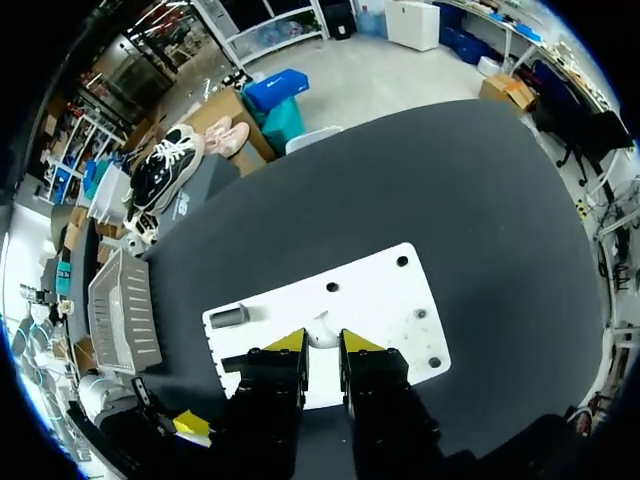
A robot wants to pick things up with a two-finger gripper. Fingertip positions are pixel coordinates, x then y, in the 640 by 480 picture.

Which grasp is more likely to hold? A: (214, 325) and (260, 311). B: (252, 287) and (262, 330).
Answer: A

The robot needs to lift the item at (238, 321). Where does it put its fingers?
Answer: [[230, 301], [239, 332]]

